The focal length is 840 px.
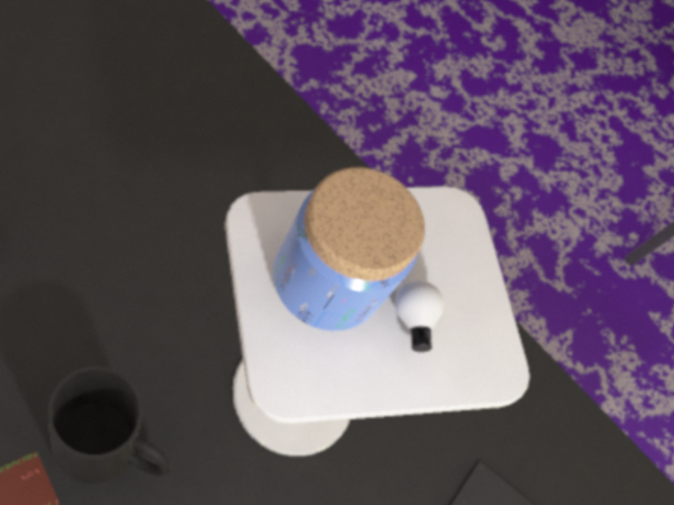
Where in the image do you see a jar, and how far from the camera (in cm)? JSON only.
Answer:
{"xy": [348, 249], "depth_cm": 48.7}

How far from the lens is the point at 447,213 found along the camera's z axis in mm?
634

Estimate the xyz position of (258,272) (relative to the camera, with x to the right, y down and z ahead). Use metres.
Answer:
(-0.053, 0.014, 0.570)

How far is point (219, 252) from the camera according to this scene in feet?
2.790

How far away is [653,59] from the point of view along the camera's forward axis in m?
2.428

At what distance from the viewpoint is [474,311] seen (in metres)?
0.603

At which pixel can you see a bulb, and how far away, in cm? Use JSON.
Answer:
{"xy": [419, 311], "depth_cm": 56.0}

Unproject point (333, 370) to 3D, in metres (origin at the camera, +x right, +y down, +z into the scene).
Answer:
(-0.003, 0.078, 0.554)

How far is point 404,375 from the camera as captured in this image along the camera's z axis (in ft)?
1.861

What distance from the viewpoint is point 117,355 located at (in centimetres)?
77.3

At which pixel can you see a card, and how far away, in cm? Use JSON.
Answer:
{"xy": [0, 501], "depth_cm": 68.8}

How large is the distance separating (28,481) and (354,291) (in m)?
0.386

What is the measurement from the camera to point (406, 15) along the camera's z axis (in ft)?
7.437

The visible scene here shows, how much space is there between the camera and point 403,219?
506 mm
